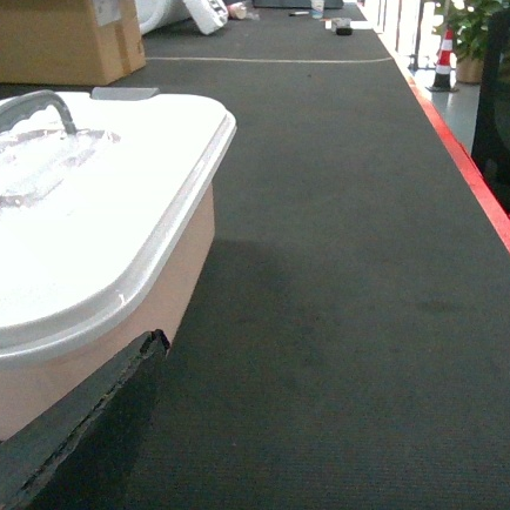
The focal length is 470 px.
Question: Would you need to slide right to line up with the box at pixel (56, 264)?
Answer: no

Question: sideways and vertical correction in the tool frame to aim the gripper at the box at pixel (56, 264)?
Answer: You'd move 5.6 in left and 2.5 in down.

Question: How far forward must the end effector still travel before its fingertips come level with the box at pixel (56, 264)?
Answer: Something like 5.0 in.

